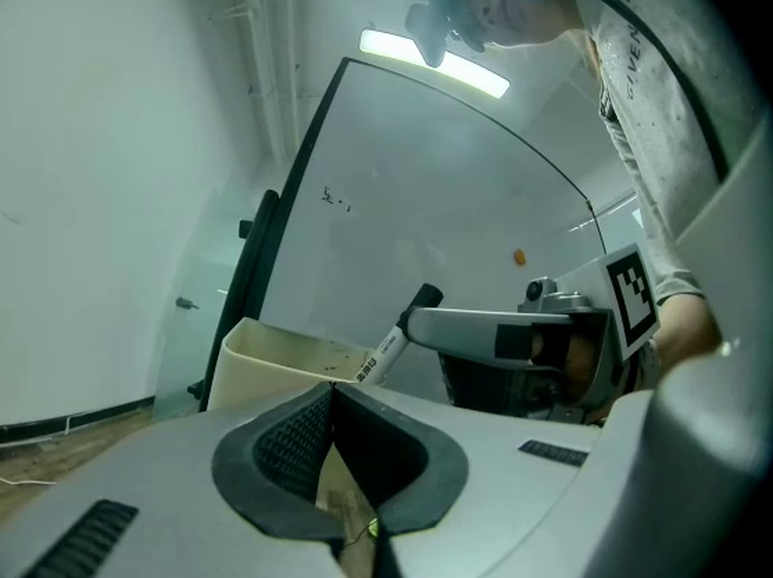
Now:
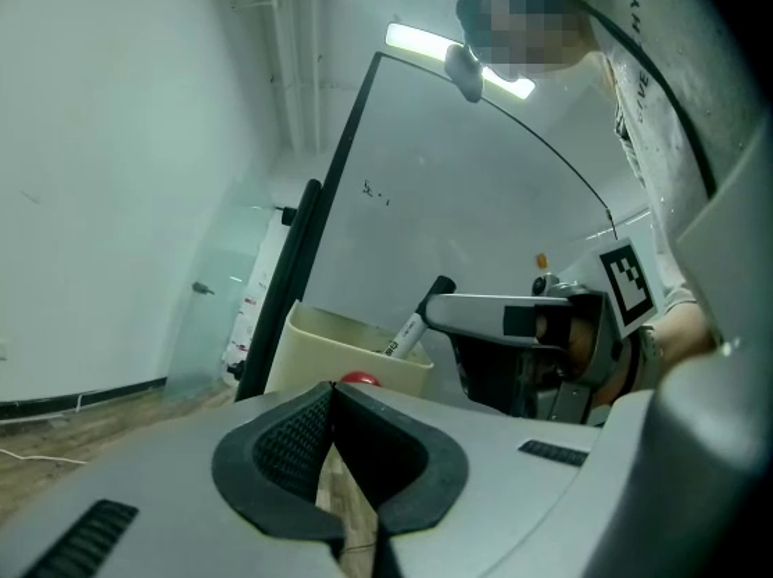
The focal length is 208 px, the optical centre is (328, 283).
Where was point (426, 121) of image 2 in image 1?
[392, 123]
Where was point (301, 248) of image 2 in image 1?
[258, 262]
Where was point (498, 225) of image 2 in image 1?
[470, 224]
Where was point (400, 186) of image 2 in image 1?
[362, 191]
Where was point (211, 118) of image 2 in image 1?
[189, 131]
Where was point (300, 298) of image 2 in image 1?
[254, 315]
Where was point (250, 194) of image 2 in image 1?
[232, 206]
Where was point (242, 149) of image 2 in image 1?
[221, 161]
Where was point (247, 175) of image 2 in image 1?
[228, 187]
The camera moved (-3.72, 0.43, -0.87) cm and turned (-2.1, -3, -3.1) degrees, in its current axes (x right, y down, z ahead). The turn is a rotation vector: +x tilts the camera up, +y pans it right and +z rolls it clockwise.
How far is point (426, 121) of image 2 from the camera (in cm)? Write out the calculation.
In image 1: (392, 123)
Lens distortion: too large to triangulate
Depth ≈ 35.3 cm
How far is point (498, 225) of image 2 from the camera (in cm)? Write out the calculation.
In image 1: (470, 224)
Lens distortion: too large to triangulate
Depth ≈ 31.6 cm
